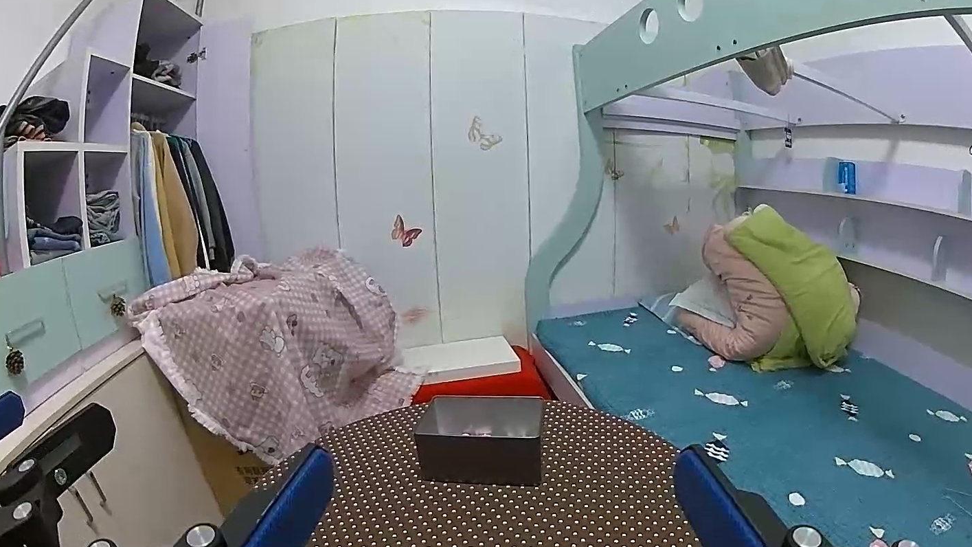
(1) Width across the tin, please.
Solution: ~14.1 cm
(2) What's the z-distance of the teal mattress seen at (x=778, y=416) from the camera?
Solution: ~98.9 cm
